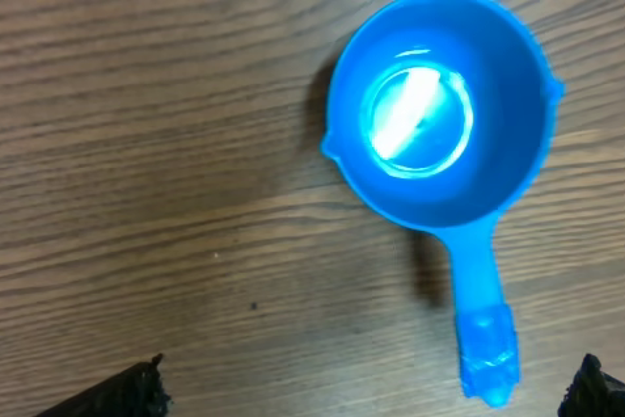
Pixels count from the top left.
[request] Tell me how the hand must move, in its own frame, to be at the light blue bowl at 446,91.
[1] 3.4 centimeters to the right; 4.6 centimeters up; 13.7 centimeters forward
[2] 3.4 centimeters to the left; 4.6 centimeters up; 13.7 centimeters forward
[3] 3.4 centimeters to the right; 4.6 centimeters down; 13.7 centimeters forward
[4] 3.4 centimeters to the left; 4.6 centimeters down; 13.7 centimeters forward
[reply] [1]
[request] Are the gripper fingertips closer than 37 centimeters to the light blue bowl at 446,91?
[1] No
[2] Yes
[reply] [2]
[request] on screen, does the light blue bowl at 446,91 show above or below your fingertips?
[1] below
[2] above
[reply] [2]
